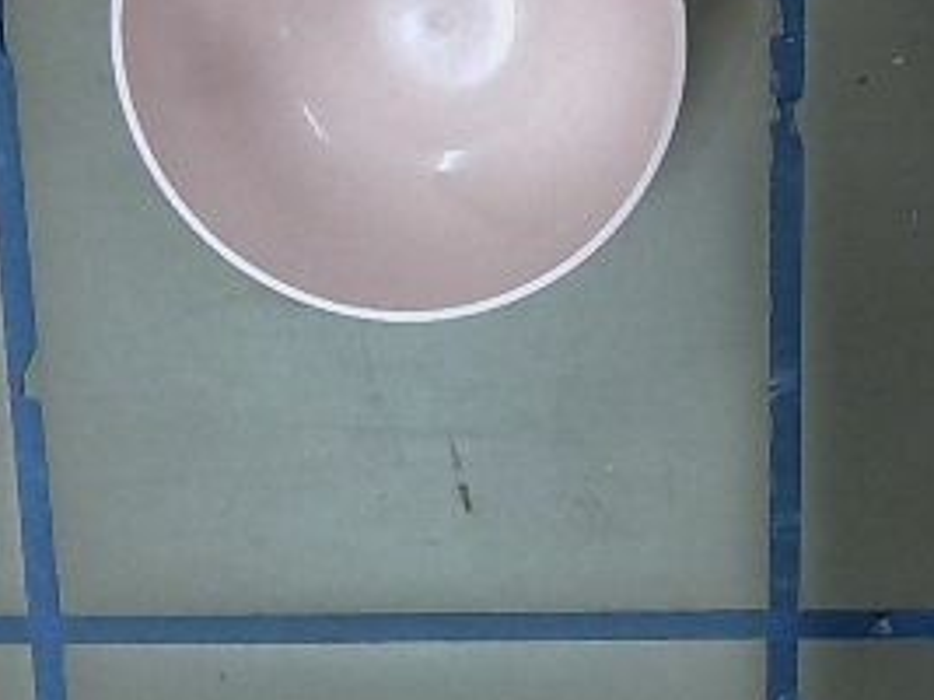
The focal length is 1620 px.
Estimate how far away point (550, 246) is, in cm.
44.1
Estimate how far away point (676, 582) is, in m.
0.525
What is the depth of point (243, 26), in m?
0.466
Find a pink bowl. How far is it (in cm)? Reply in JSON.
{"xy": [400, 8], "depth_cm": 47.8}
